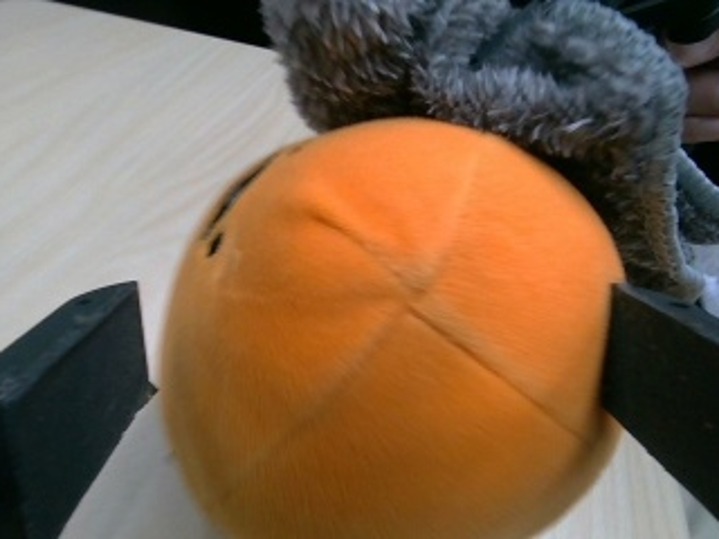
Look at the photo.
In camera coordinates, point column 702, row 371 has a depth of 7 centimeters.
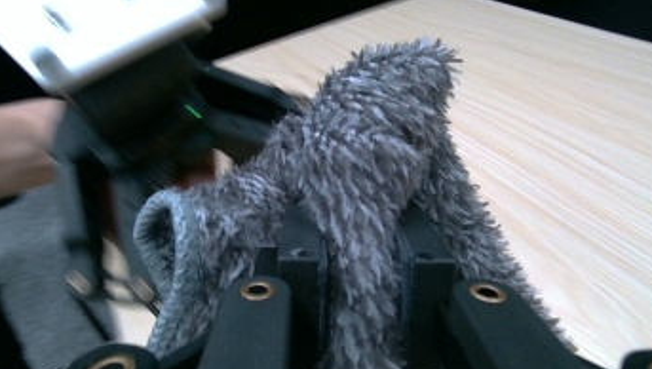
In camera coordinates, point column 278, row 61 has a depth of 53 centimeters.
